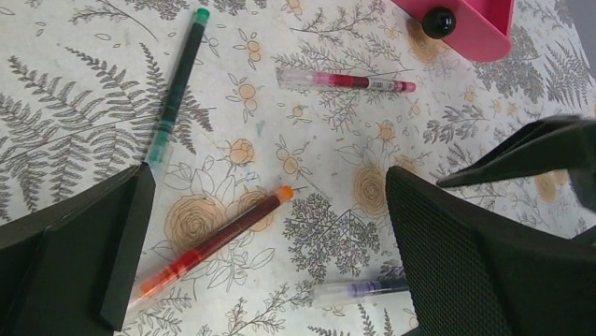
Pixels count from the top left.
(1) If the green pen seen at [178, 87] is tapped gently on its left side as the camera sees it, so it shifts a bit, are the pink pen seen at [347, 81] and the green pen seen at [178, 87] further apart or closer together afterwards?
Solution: closer together
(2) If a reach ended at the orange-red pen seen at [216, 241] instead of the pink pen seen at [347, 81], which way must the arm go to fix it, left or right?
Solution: right
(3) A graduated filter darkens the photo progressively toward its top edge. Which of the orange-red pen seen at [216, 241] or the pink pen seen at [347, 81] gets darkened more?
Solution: the pink pen
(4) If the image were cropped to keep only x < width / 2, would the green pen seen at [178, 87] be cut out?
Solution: no
